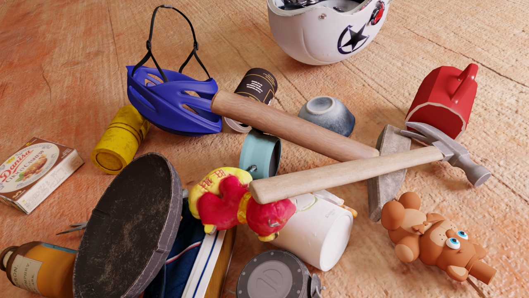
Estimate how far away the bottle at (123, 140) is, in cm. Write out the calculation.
Opposite edges: (139, 112), (101, 171)
Real span ≈ 13.8 cm
Span in the image = √((139 - 101)² + (171 - 112)²) = 70 px
Focal length ≈ 380 px
Distance = focal length × real span / span in the image = 380 × 13.8 / 70 = 74.9 cm
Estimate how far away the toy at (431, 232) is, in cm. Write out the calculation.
Opposite edges: (385, 203), (487, 283)
Real span ≈ 15.1 cm
Span in the image = √((487 - 385)² + (283 - 203)²) = 130 px
Distance = focal length × real span / span in the image = 380 × 15.1 / 130 = 44.1 cm
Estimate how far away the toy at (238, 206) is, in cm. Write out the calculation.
Opposite edges: (188, 205), (296, 206)
Real span ≈ 12.9 cm
Span in the image = √((296 - 188)² + (206 - 205)²) = 108 px
Distance = focal length × real span / span in the image = 380 × 12.9 / 108 = 45.4 cm
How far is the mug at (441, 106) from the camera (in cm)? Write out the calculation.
Opposite edges: (473, 63), (448, 135)
Real span ≈ 11.6 cm
Span in the image = √((473 - 448)² + (135 - 63)²) = 76 px
Distance = focal length × real span / span in the image = 380 × 11.6 / 76 = 58.0 cm
